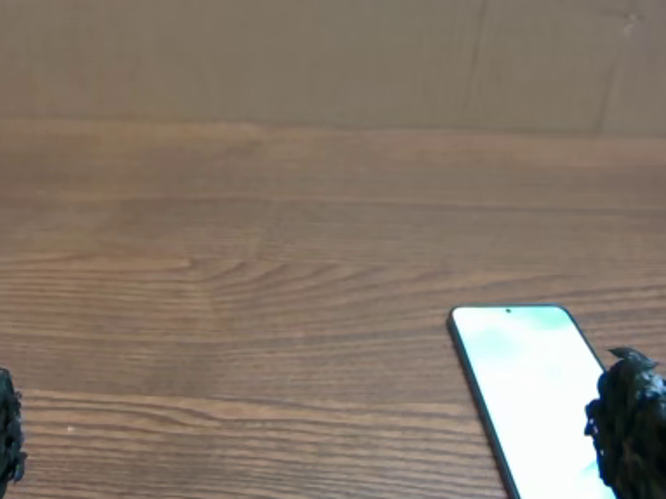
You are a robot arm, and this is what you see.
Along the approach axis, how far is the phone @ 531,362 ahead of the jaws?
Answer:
0.173 metres
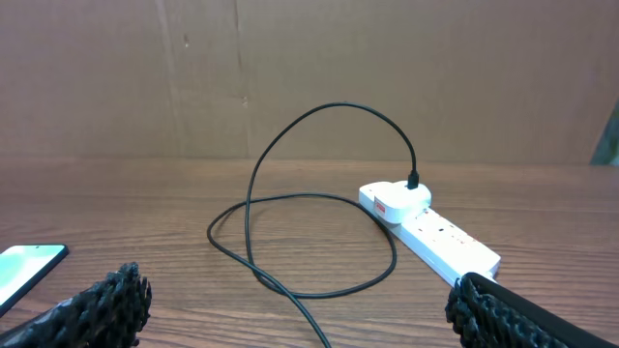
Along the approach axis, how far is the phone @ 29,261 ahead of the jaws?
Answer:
0.217 metres
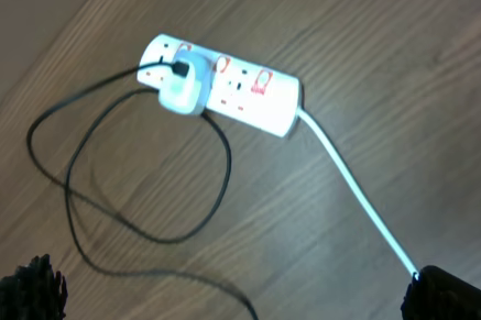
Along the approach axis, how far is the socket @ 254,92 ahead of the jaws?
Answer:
0.319 metres
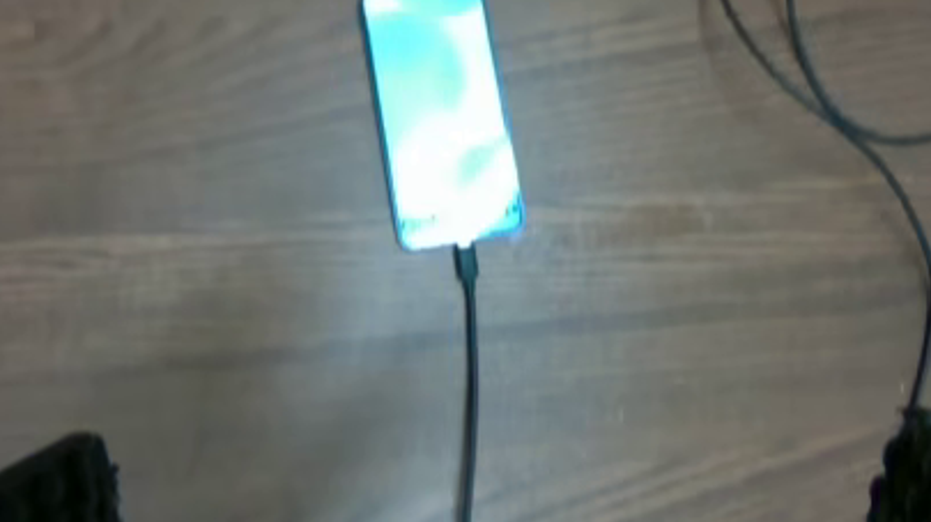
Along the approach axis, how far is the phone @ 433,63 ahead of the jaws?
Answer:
0.371 metres
